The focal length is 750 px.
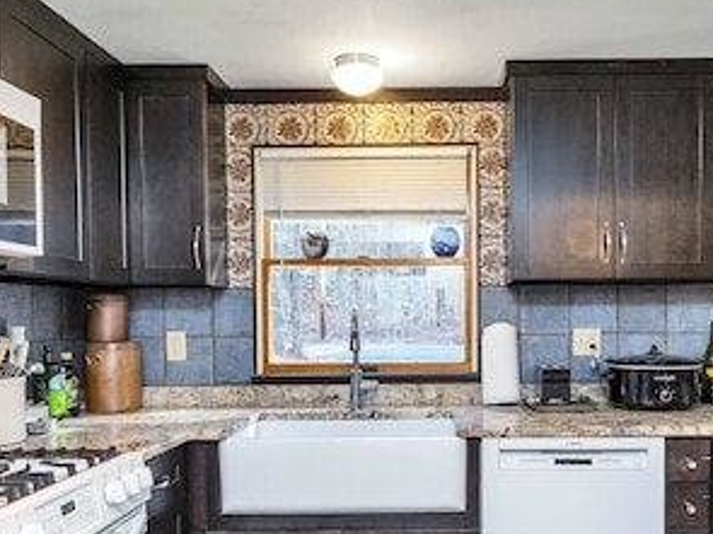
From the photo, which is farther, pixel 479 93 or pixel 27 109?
pixel 479 93

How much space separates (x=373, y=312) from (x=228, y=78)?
3.56ft

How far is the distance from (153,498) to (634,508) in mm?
1488

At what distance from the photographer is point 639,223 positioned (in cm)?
271

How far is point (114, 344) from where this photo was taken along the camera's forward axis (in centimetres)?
302

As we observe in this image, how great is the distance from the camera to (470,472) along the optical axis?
236cm

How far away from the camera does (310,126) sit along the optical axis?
10.4ft

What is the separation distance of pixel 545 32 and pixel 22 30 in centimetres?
156

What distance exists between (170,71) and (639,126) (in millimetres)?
1748

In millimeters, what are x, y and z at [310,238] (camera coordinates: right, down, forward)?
(-178, -112, 3169)

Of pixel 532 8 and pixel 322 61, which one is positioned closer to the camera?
pixel 532 8

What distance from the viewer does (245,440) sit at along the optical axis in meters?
2.47

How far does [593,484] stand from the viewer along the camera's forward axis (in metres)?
2.30

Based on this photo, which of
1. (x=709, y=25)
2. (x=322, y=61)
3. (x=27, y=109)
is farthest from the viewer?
(x=322, y=61)

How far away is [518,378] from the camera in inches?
114

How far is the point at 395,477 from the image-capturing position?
7.76 ft

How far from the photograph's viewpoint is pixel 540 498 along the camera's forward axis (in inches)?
91.0

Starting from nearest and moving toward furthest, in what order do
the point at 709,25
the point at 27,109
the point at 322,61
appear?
the point at 27,109 → the point at 709,25 → the point at 322,61

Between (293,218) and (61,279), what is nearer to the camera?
(61,279)

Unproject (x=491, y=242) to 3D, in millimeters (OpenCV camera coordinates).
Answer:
(567, -95, 3064)

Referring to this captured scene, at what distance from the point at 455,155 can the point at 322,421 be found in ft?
4.00

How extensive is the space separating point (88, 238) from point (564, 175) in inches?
66.1

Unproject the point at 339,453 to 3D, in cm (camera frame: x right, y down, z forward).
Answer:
(-5, 60, 238)
